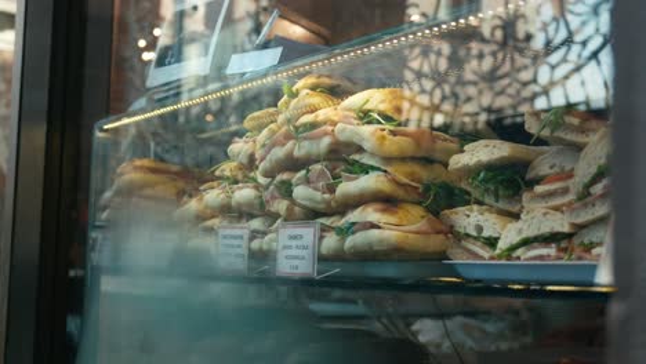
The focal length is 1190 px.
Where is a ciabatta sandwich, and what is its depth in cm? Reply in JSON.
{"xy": [387, 179], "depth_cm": 150.9}
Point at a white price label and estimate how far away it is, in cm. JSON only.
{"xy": [297, 248], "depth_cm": 156.1}
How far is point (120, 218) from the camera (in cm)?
192.3
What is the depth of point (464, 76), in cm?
152.1
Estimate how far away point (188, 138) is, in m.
1.882
